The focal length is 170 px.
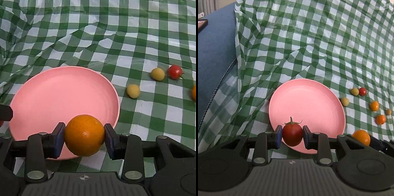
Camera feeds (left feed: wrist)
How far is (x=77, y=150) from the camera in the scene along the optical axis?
4.76 inches

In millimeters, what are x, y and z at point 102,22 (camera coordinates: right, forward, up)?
(16, 470, 229)

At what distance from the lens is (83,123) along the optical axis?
12.4cm

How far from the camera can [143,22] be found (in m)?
0.441

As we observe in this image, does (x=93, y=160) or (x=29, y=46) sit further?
(x=29, y=46)

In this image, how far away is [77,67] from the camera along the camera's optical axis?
33.9 cm

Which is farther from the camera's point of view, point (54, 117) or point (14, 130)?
point (54, 117)

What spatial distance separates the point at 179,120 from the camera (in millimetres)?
275

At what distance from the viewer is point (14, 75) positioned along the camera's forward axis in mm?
354

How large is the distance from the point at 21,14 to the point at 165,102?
0.460 metres

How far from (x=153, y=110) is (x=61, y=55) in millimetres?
254

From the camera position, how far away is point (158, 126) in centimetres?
27.1

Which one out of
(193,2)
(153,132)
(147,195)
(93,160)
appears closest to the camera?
(147,195)

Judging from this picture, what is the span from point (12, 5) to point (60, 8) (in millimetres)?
155

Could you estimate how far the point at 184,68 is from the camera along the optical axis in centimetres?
35.0

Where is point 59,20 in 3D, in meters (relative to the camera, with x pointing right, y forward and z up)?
(-0.116, 0.466, 0.239)

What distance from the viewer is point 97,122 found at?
0.129m

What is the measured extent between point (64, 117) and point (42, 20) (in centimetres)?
34.2

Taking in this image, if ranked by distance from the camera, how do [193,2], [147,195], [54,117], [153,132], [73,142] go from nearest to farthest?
[147,195]
[73,142]
[153,132]
[54,117]
[193,2]

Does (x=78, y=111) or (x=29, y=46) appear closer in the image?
(x=78, y=111)

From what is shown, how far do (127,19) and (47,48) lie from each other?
0.825 feet

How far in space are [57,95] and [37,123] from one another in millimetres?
70

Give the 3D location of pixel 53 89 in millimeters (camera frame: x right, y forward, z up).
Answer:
(-90, 325, 17)
